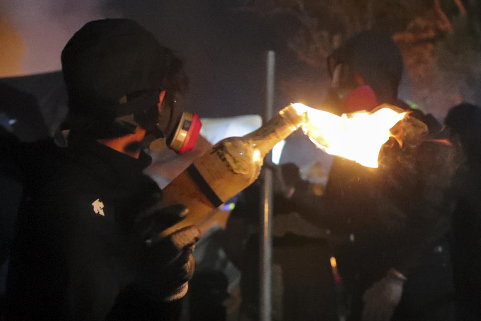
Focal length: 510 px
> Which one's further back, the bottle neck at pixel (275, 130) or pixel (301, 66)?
Pixel (301, 66)
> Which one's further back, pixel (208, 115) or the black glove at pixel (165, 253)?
Pixel (208, 115)
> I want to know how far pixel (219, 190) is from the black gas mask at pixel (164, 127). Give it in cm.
About 17.0 centimetres
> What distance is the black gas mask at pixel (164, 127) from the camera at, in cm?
About 89.3 centimetres
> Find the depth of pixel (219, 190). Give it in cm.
About 80.6 centimetres
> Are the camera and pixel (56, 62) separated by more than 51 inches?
No
